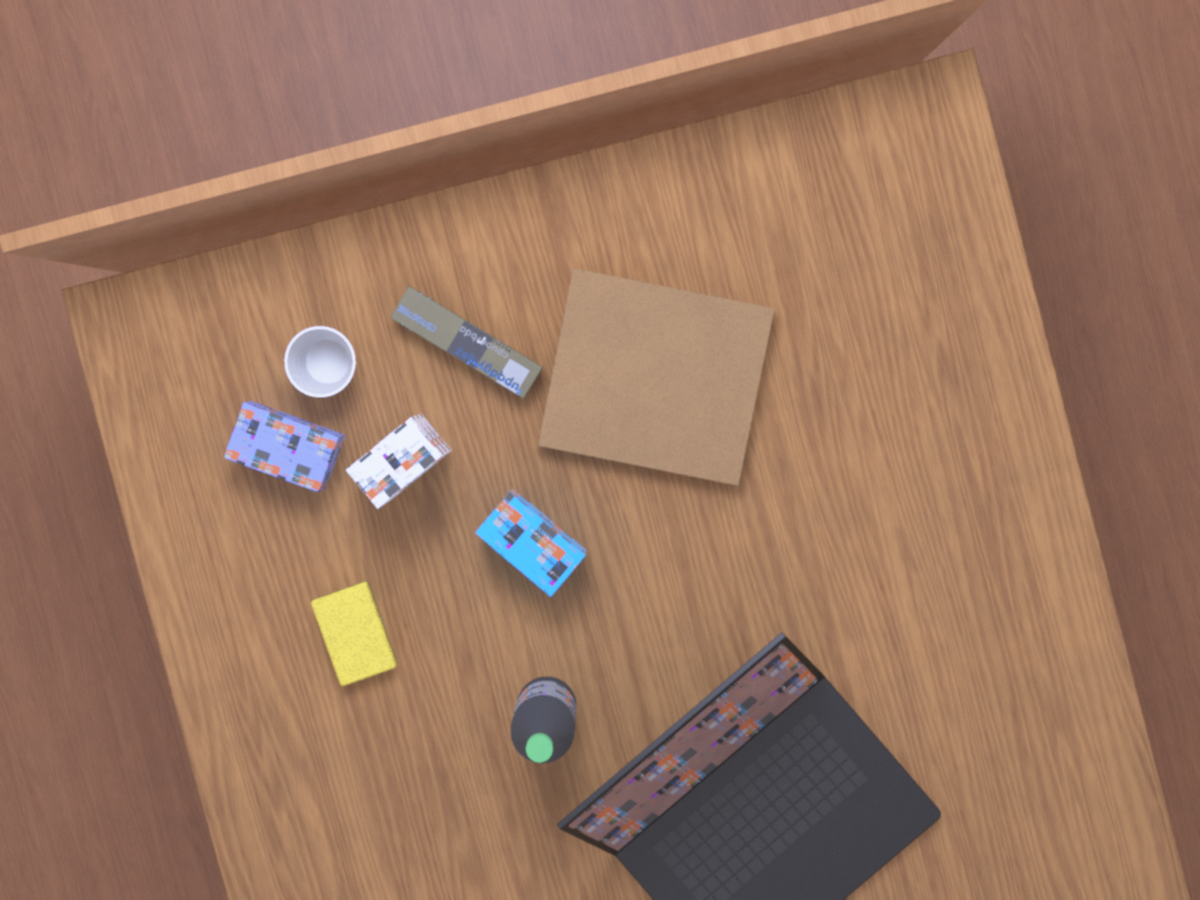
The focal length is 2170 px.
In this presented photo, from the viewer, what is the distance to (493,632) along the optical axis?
2745 mm

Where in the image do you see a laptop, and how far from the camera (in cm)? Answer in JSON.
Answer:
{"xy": [759, 794], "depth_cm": 274.1}

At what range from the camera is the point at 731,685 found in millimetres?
2550

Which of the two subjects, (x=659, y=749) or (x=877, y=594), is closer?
(x=659, y=749)

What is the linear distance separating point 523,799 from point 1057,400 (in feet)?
2.762

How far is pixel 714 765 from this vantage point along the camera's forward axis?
2722mm

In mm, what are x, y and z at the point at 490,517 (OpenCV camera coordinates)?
(-134, 83, 2654)

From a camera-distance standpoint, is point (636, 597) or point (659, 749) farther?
point (636, 597)

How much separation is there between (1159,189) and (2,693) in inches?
78.54

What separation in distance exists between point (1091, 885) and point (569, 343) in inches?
37.60

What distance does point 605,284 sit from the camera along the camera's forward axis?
2694mm

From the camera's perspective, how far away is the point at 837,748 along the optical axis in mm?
2738

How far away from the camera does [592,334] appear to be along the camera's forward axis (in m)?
2.697

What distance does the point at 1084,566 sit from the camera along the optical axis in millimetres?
2739

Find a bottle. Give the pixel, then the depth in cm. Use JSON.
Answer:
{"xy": [544, 720], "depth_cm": 252.2}

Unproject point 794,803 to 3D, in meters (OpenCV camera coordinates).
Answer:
(0.246, 0.447, 2.741)

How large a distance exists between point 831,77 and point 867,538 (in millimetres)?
704

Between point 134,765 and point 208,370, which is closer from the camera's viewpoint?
point 208,370

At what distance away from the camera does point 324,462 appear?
266.4 centimetres
